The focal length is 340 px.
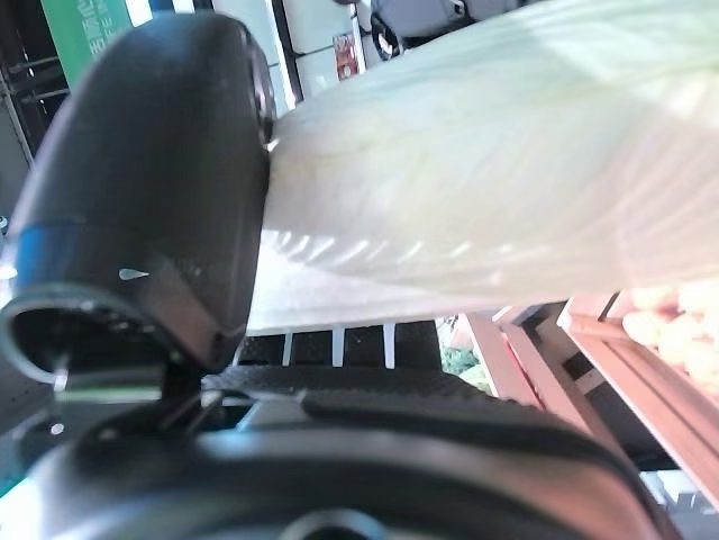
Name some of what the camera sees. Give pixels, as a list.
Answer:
- pale cabbage [472, 169]

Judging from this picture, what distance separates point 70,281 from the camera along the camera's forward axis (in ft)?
0.146

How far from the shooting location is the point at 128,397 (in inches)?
2.06
